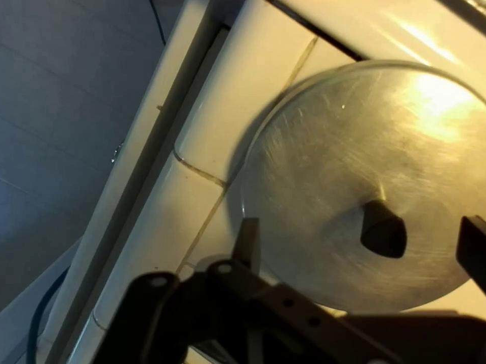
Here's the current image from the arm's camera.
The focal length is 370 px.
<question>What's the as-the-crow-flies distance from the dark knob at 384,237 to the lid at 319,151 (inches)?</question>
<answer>2.2 in.</answer>
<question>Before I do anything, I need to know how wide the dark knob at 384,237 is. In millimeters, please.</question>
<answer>21 mm.</answer>
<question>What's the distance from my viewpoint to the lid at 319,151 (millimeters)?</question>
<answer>197 mm.</answer>
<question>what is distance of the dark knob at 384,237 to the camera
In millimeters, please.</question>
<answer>174 mm.</answer>
